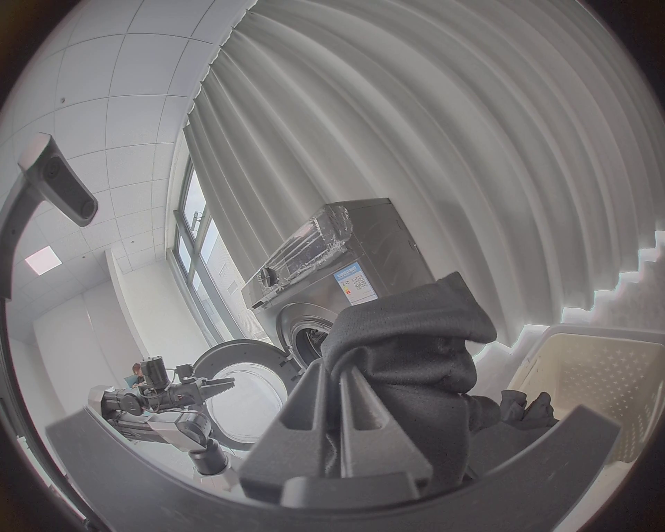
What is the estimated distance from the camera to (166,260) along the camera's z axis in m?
3.195

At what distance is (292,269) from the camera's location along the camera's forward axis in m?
0.444

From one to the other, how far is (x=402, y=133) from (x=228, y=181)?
1157 millimetres

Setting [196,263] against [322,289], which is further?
[196,263]

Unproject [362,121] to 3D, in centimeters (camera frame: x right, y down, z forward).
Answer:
(12.5, -60.6, 62.5)

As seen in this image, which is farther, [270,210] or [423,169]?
[270,210]

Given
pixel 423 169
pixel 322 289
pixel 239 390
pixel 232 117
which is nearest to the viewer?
pixel 322 289

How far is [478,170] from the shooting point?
504 mm

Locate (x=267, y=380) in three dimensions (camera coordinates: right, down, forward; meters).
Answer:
(-0.230, 0.407, 0.550)

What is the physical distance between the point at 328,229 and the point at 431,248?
1.579 ft

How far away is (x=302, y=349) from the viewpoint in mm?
642

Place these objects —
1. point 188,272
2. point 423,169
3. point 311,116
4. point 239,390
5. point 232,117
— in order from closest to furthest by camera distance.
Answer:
point 239,390
point 423,169
point 311,116
point 232,117
point 188,272

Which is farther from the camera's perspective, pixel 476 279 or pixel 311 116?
pixel 311 116

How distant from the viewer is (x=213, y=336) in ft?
10.598

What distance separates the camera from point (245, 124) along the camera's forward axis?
894 millimetres

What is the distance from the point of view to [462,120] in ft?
1.423

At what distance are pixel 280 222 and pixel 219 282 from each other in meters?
2.086

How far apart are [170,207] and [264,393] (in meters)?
3.344

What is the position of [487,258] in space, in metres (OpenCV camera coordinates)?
(0.559, -0.027, 0.526)

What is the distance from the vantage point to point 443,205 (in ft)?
1.943

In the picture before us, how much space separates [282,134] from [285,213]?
479 millimetres

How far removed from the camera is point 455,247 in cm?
63.5

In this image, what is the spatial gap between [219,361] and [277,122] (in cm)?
119.0
